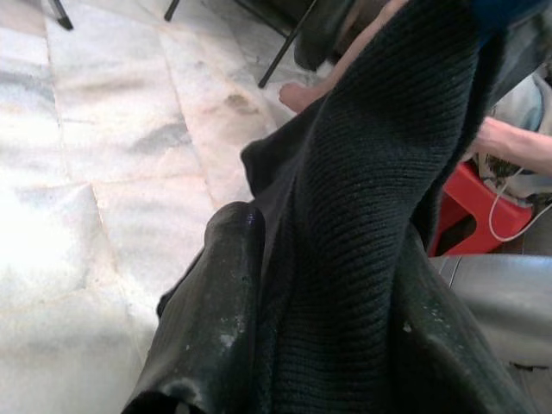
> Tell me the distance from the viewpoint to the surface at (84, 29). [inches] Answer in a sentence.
The camera is 38 inches from the surface at (84, 29).
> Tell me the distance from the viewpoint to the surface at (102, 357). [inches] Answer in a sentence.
The camera is 24 inches from the surface at (102, 357).
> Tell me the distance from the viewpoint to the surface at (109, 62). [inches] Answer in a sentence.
The camera is 37 inches from the surface at (109, 62).
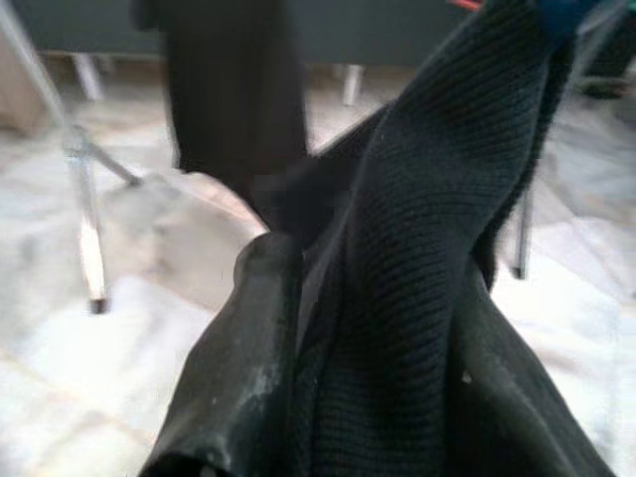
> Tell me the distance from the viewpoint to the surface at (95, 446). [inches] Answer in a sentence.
The camera is 27 inches from the surface at (95, 446).
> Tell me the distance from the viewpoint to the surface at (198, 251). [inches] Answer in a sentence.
The camera is 38 inches from the surface at (198, 251).
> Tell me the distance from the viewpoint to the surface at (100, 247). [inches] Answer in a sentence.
The camera is 37 inches from the surface at (100, 247).
